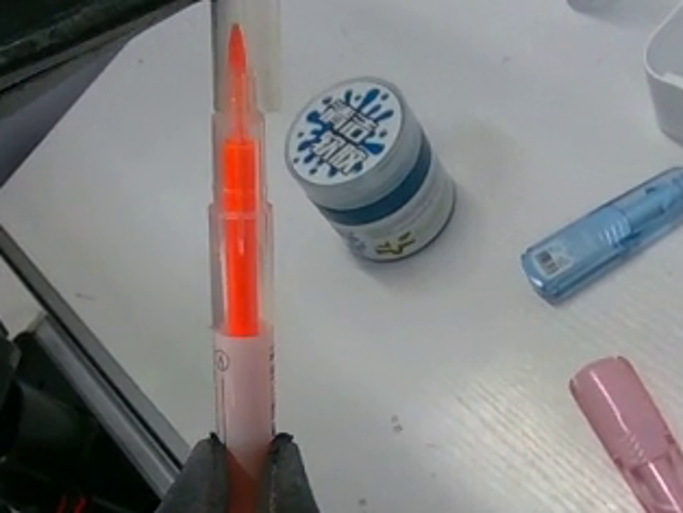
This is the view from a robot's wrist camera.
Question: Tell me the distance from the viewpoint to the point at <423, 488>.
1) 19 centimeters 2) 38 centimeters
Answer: 2

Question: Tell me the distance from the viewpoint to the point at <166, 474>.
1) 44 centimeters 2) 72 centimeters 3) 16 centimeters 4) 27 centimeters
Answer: 1

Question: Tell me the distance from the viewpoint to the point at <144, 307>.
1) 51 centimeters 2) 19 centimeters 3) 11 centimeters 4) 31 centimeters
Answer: 1

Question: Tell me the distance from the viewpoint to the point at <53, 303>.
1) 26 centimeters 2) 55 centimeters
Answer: 2

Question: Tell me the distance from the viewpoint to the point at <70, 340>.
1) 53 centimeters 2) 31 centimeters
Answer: 1

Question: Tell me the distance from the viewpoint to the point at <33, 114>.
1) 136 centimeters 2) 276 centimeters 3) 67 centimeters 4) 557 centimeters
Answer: 3

